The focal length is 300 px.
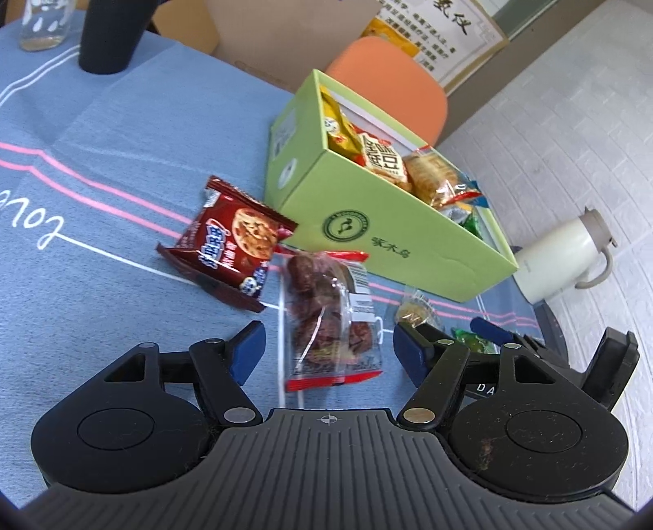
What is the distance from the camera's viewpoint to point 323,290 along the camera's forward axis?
0.645 ft

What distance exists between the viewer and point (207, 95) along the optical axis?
280mm

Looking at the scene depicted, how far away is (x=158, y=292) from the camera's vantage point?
15.5cm

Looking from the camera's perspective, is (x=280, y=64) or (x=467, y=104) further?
(x=467, y=104)

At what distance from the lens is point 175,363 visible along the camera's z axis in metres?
0.084

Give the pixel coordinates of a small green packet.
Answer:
(473, 340)

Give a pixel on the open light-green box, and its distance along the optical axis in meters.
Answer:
(379,228), 0.235 meters

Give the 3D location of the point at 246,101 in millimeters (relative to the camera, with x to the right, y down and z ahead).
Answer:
(-104, -186, 321)

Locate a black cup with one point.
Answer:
(112, 36)

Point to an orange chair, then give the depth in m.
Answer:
(391, 85), 0.646 m

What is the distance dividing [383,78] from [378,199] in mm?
576

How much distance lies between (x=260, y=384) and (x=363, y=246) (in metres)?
0.138

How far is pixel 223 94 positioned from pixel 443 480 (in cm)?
37.5

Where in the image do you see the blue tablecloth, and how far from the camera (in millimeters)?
[102, 171], 162 millimeters

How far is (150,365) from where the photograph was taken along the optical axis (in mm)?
74

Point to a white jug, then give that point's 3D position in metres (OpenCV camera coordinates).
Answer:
(563, 256), at (0.498, -0.001, 0.525)

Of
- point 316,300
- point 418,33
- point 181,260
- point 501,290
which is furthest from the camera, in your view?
point 418,33

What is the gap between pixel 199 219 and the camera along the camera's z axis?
0.571 ft

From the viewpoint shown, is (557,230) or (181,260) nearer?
(181,260)

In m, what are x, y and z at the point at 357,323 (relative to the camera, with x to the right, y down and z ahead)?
(0.016, 0.045, 0.202)

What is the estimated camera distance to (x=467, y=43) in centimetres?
80.4

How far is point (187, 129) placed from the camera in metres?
0.237

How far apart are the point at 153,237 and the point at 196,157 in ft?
0.297
